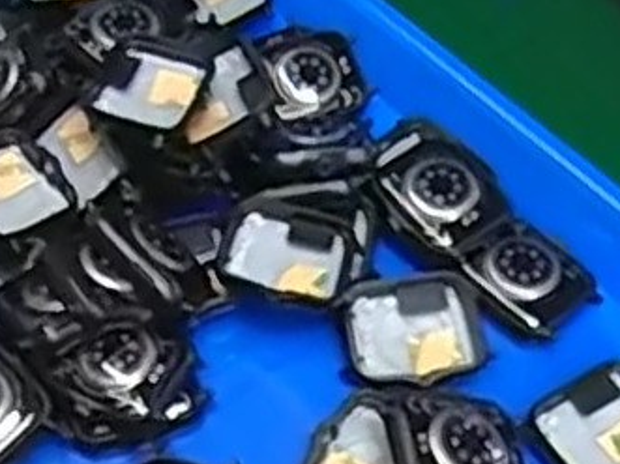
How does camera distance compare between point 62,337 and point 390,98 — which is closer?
point 62,337

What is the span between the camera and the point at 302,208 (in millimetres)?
402

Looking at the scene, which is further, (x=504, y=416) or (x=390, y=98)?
(x=390, y=98)

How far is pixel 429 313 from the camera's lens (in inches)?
15.51

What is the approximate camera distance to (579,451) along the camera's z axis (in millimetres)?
370

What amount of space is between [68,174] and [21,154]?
1.8cm

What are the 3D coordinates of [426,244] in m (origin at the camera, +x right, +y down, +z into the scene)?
(0.039, 0.004, 0.401)

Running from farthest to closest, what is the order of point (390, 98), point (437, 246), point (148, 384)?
point (390, 98) > point (437, 246) > point (148, 384)

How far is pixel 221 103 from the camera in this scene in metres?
0.40

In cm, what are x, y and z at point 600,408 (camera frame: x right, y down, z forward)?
(9.0, 5.5, 37.8)

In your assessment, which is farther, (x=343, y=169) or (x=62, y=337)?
(x=343, y=169)

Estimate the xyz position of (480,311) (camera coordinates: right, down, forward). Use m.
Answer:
(0.056, 0.026, 0.393)

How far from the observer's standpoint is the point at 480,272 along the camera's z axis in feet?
1.31

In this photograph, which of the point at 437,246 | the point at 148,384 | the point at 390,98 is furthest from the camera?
the point at 390,98

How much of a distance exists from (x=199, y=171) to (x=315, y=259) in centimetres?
4.9

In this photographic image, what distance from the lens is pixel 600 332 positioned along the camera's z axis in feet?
1.30

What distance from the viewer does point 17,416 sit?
13.80 inches

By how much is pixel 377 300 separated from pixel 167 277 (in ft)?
0.24

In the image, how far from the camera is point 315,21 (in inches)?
18.56

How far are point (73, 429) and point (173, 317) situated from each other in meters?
0.05

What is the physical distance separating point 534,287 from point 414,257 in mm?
40

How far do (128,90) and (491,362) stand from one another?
151mm

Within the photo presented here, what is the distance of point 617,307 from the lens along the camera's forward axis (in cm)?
40.1
